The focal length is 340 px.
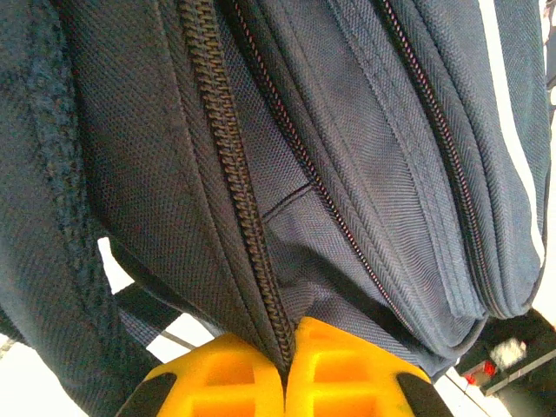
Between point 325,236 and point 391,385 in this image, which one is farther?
point 325,236

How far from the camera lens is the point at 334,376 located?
0.231 ft

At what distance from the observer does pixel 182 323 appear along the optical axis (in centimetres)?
20.5

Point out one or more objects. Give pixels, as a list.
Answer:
- backpack (365, 139)

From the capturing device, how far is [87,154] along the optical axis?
0.071 meters

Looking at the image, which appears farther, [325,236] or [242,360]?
[325,236]

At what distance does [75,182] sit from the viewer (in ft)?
0.224

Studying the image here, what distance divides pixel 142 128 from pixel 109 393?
0.191 ft

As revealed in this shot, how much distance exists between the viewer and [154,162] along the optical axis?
6.8 centimetres

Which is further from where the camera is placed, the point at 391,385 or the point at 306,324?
the point at 306,324

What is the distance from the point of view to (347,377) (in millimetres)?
70

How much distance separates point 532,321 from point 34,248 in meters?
0.289

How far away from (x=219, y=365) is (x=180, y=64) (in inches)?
2.32

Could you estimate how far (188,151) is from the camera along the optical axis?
0.212 ft

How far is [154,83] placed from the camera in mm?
64

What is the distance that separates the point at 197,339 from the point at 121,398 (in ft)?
0.461

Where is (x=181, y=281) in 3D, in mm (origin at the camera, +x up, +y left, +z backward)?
(-16, 21, -75)

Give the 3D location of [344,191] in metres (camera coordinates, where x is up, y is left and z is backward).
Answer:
(0.005, -0.017, -0.087)
